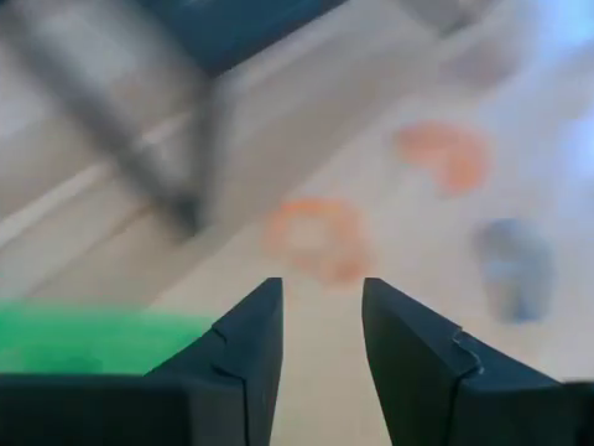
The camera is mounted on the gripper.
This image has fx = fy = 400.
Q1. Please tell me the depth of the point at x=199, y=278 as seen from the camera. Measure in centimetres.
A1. 24.0 centimetres.

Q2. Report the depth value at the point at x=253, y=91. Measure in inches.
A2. 11.9 inches.

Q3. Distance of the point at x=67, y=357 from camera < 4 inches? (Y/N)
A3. N.

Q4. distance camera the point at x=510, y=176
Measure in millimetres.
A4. 332 millimetres.

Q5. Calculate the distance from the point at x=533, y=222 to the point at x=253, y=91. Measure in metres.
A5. 0.242 metres.

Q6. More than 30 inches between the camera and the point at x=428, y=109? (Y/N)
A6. N.

